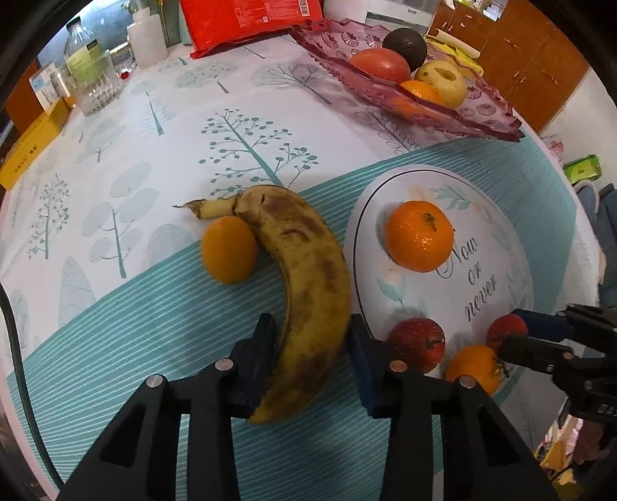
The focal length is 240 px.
Q: In this image, is point (408, 224) over 6 centimetres away from the camera? (yes/no)
A: yes
Q: In this picture, how far from the camera is the tablecloth at (162, 215) (centimetres)?
A: 14.4
Q: Does the banana at (308, 285) lie farther from the camera than point (281, 82)? (yes/no)
A: no
Q: How far is the big mandarin at (420, 236) from me, looking through this camera (centimetres)?
A: 11.9
Q: what is distance of point (347, 108) to the camera
Answer in centimetres.
A: 20.3
Q: Is point (122, 330) in excess of 4.6 centimetres from the lens? (yes/no)
A: yes
Q: Does point (355, 198) appear deeper in the image than point (330, 367)? (yes/no)
A: yes
